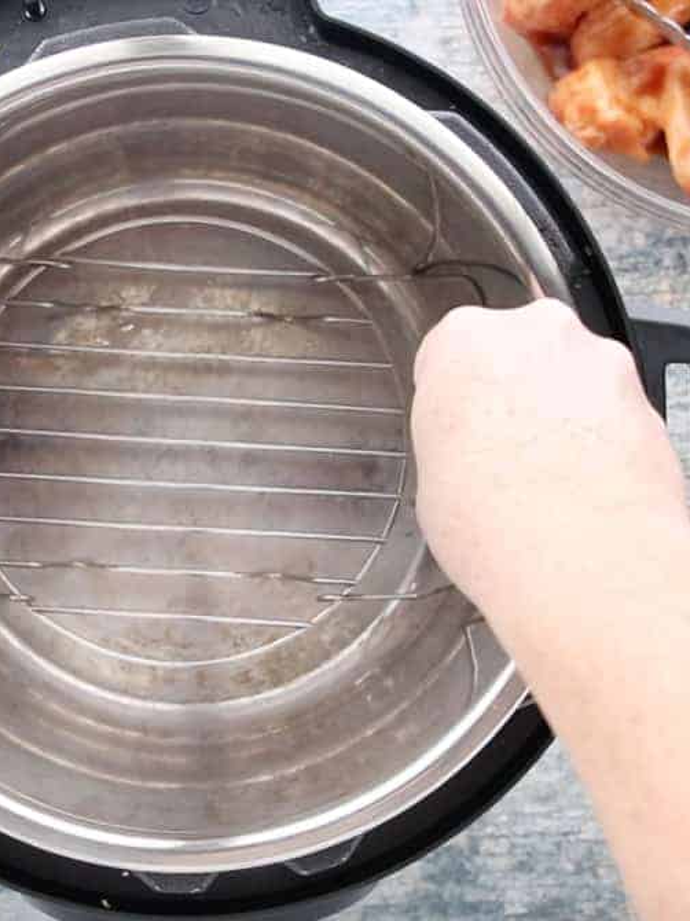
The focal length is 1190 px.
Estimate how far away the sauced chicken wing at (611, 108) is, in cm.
52.2
